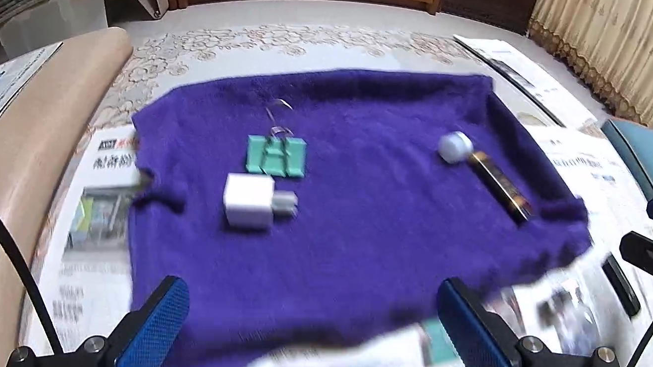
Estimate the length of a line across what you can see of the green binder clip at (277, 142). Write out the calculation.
True size ~ 4.3 cm
Edge pixels: (248, 140), (306, 144)
Size in the image = sqrt((306 - 248)**2 + (144 - 140)**2) = 58 px
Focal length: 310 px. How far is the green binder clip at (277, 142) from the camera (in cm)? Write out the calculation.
Depth = focal length * true size / size in the image = 310 * 4.3 / 58 = 23.0 cm
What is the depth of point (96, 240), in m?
0.186
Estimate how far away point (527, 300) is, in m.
0.181
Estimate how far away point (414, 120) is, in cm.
28.8
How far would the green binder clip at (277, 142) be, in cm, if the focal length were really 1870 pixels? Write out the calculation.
Depth = focal length * true size / size in the image = 1870 * 4.3 / 58 = 138.6 cm
